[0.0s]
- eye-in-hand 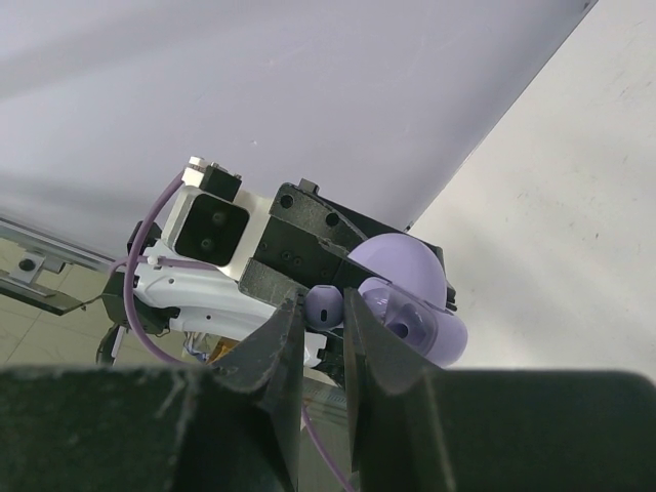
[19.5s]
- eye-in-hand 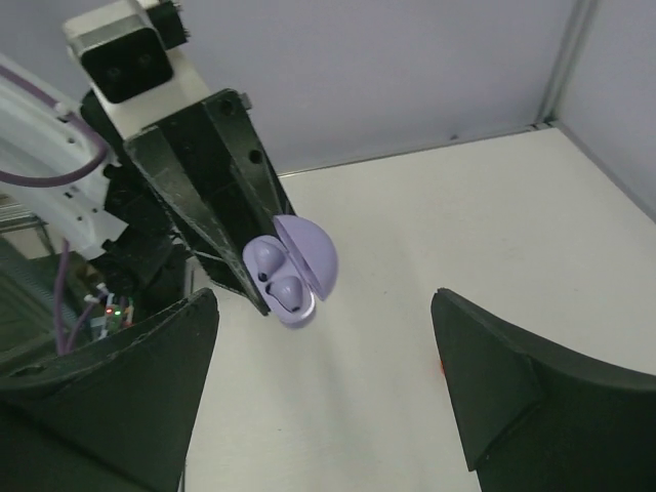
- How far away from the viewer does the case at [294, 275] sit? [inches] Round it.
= 7
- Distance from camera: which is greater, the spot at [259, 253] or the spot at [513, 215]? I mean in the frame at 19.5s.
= spot at [513, 215]
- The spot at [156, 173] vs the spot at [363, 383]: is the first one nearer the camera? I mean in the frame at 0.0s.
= No
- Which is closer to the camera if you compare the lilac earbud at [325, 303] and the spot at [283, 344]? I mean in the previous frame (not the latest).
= spot at [283, 344]
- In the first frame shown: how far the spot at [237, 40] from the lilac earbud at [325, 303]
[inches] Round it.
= 23
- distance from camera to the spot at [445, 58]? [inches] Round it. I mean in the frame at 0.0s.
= 26
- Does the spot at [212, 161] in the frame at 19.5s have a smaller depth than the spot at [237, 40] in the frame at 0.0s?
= Yes
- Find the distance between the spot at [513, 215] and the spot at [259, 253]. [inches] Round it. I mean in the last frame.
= 22
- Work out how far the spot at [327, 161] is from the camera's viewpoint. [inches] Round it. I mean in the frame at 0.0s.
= 29
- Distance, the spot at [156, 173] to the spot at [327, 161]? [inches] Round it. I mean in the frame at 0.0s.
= 12
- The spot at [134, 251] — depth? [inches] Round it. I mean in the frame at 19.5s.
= 18
